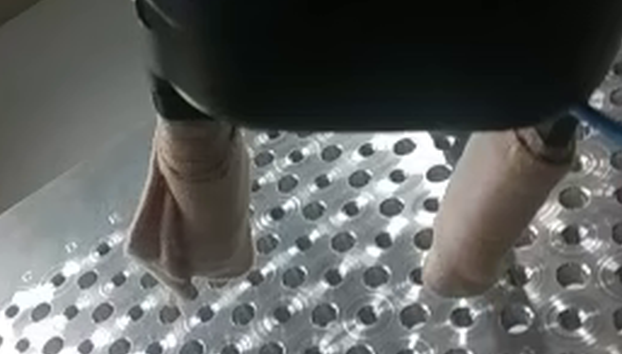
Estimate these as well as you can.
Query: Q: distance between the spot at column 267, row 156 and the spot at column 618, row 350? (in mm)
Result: About 147 mm apart.
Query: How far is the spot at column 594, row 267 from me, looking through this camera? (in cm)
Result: Close to 20.1 cm.
